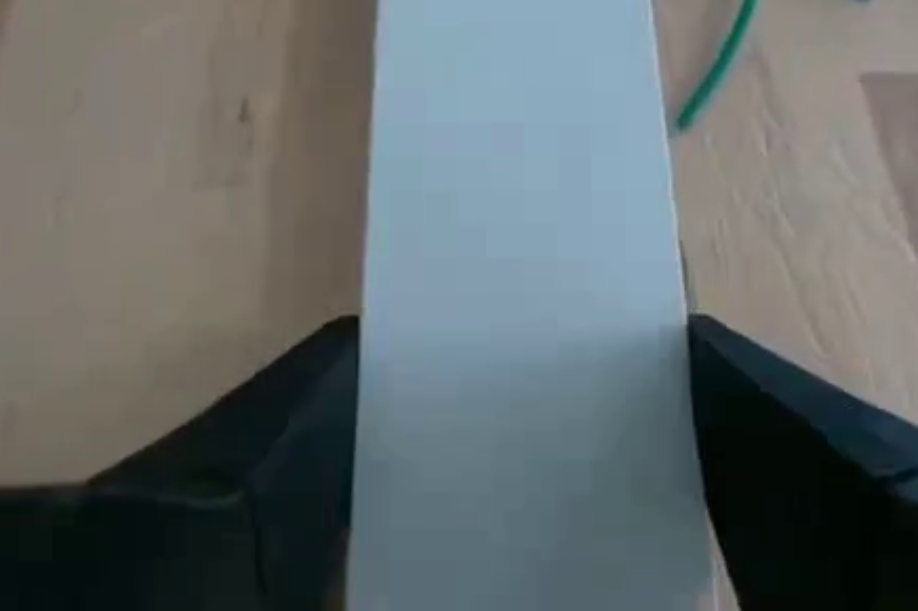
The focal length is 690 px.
Seen from the wrist camera, the white strip seen at <529, 508> sits off the gripper axis vertically, at 1.1 centimetres down.
